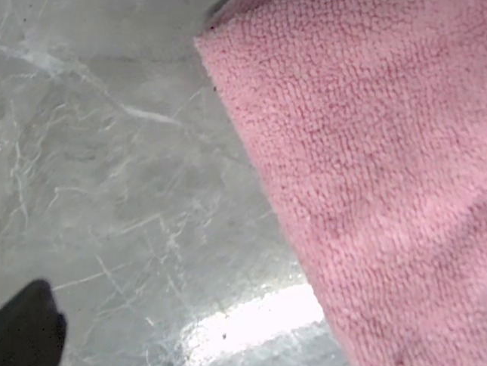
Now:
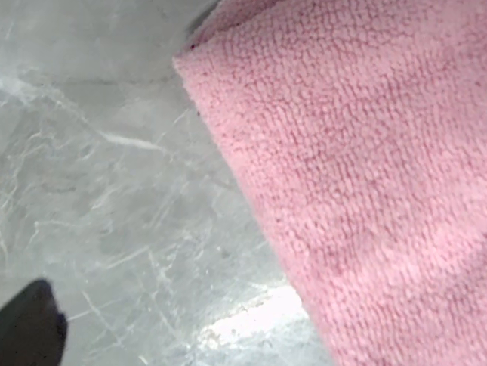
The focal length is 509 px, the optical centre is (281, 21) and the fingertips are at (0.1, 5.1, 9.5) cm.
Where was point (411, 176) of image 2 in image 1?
[404, 151]
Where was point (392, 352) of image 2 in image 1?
[382, 312]
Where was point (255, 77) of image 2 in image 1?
[269, 55]
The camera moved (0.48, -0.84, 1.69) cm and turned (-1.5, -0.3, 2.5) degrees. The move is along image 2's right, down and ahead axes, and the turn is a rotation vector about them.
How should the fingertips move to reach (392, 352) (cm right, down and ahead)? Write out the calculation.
Same point in image 1: (382, 312)
Lens distortion: small
Without the rotation = (382, 312) rotated by (1.5, 0.3, -2.5) degrees = (395, 290)
Parallax in y = 290 - 352 = -62 px
Pixels from centre = 290 - 21 = 269 px
Depth = (focal length · move down - pixels from centre · move ahead) / parallax = (509 · (-0.84) - 269 · 1.69) / (-62) = (-427.56 - 454.61) / (-62) = -882.17 / (-62) = 14.2 cm
Right of the camera ≈ 3.1 cm
Down from the camera ≈ 8.6 cm
From the fingertips = (right, down, depth) - fingertips = (3.1, 8.6, 14.2) - (0.1, 5.1, 9.5) = (3.0, 3.5, 4.7) cm
Would the fingertips close on that exact spot? no
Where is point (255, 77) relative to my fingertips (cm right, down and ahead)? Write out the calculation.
Same point in image 1: (269, 55)
Lens distortion: small
Without the rotation = (269, 55) rotated by (1.5, 0.3, -2.5) degrees = (273, 42)
Parallax in y = 42 - 77 = -35 px
Pixels from centre = 42 - 21 = 21 px
Depth = (focal length · move down - pixels from centre · move ahead) / parallax = (509 · (-0.84) - 21 · 1.69) / (-35) = (-427.56 - 35.49) / (-35) = -463.05 / (-35) = 13.2 cm
Right of the camera = (x - centre x) · depth / focal length = (255 - 281) · 13.2 / 509 = -0.7 cm
Down from the camera = (y - centre y) · depth / focal length = (77 - 21) · 13.2 / 509 = 1.5 cm
From the fingertips = (right, down, depth) - fingertips = (-0.7, 1.5, 13.2) - (0.1, 5.1, 9.5) = (-0.8, -3.6, 3.7) cm
Would the fingertips close on that exact spot? no
